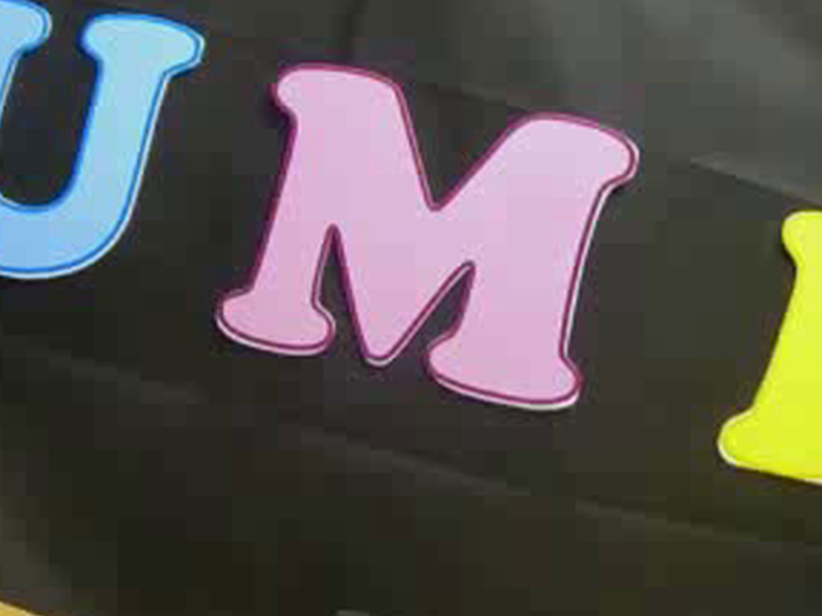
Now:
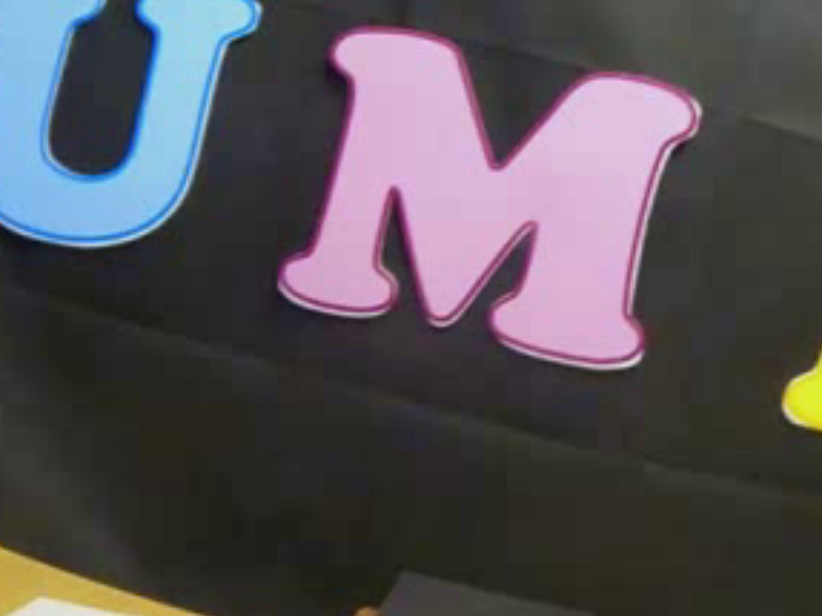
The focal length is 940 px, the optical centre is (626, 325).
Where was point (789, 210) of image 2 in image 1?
[724, 252]
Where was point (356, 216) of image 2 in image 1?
[295, 253]
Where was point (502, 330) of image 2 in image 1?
[439, 370]
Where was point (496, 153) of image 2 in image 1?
[435, 193]
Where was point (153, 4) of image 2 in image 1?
[97, 34]
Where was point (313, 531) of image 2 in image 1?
[244, 569]
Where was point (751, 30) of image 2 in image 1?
[690, 72]
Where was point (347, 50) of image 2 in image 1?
[289, 86]
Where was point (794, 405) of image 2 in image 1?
[730, 445]
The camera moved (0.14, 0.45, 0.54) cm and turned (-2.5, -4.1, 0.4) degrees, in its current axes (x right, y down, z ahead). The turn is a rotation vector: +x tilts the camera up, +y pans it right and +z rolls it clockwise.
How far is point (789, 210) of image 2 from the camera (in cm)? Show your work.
Same point in image 1: (724, 252)
Lens distortion: too large to triangulate
Depth by eye ≈ 93.1 cm
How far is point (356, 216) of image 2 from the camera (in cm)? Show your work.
Same point in image 1: (295, 253)
Lens distortion: too large to triangulate
Depth by eye ≈ 87.3 cm
